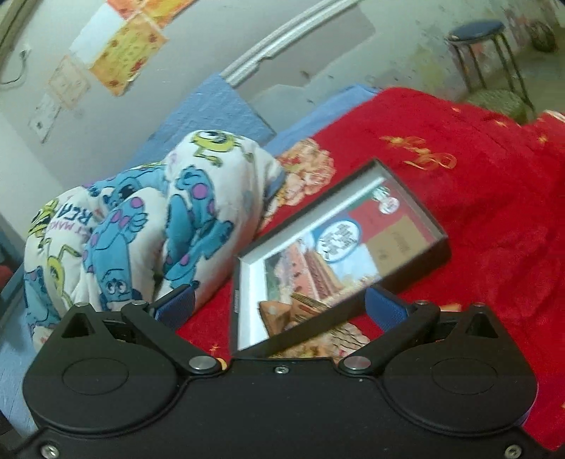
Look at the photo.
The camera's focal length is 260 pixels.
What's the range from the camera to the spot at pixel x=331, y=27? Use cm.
approx. 94 centimetres
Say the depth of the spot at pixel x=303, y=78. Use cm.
approx. 107 centimetres
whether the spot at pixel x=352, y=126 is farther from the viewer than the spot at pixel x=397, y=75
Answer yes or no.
no
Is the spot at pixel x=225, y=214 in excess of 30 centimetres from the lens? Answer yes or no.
yes
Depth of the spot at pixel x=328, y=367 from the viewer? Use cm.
approx. 6 centimetres
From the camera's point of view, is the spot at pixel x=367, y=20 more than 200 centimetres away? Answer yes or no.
no
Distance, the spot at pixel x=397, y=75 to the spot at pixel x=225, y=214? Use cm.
approx. 113 centimetres
